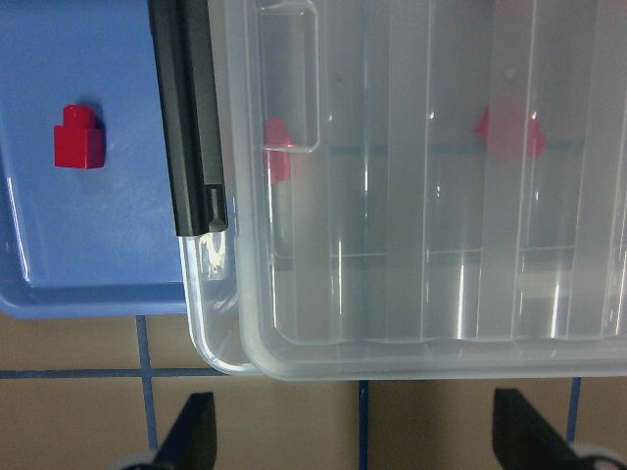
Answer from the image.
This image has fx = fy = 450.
Prompt: What is the longest measurement of the red block @ 79,142? (in millimetres)
Response: 59 millimetres

Prompt: Give me the depth of the red block @ 79,142. (in millimetres)
Response: 420 millimetres

